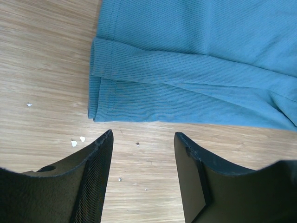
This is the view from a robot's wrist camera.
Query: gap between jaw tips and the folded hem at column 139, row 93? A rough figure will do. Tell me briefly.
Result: Around 6 centimetres to the folded hem at column 139, row 93.
